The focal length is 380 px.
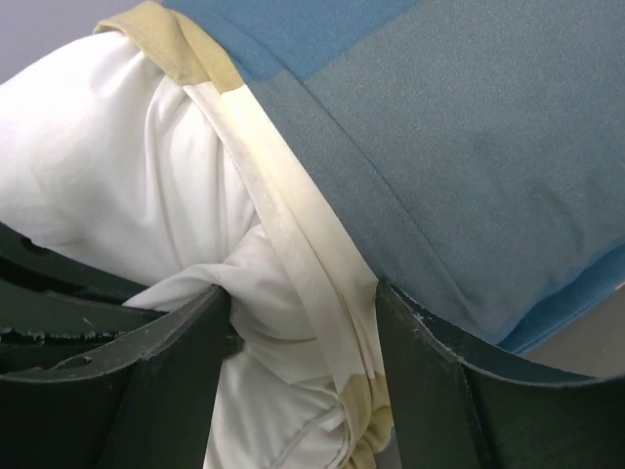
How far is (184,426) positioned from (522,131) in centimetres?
15.6

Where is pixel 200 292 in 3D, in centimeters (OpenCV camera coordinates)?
(-4.1, 2.0, 14.1)

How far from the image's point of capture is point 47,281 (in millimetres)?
116

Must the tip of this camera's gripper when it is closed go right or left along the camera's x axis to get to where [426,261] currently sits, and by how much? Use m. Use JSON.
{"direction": "right", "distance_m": 0.047}

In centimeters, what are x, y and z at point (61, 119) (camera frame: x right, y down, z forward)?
(-10.2, -4.8, 15.4)

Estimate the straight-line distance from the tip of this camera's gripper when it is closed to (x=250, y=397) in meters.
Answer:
0.047

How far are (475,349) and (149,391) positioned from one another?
6.8cm

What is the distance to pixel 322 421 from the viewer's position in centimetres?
15.1

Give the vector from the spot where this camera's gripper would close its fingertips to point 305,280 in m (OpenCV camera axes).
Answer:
(0.001, -0.004, -0.008)

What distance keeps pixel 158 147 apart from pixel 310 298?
89mm

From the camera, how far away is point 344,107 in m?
0.152

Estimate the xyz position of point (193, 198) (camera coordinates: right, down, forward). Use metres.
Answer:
(-0.048, -0.016, 0.155)

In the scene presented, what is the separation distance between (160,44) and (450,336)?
0.158 meters

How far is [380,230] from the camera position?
0.145 meters

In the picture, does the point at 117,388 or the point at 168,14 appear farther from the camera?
the point at 168,14

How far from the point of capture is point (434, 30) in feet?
0.522

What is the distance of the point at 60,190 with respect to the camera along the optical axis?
0.491 ft

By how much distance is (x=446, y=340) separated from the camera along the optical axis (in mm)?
89

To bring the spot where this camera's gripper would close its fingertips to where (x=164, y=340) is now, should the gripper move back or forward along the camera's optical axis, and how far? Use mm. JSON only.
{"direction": "back", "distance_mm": 61}

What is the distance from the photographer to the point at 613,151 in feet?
0.500

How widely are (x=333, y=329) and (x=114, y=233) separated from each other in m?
0.096

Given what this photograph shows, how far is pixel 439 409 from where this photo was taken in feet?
0.259

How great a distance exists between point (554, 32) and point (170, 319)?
0.182 meters

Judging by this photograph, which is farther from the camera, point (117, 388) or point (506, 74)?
point (506, 74)
